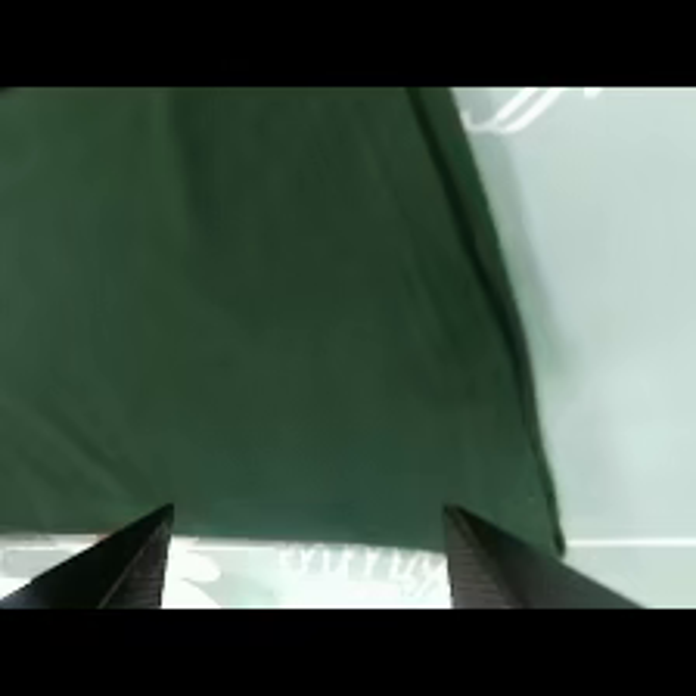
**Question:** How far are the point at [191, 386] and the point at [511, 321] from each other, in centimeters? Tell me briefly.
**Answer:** Estimated: 14 centimetres.

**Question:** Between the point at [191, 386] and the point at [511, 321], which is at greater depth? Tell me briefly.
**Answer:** Probably the point at [191, 386].

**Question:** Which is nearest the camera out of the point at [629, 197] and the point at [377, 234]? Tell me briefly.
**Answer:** I'd say the point at [629, 197].

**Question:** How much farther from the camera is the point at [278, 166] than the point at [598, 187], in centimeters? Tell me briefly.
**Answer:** Around 5 centimetres deeper.

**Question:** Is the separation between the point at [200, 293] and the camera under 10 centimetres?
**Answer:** nope

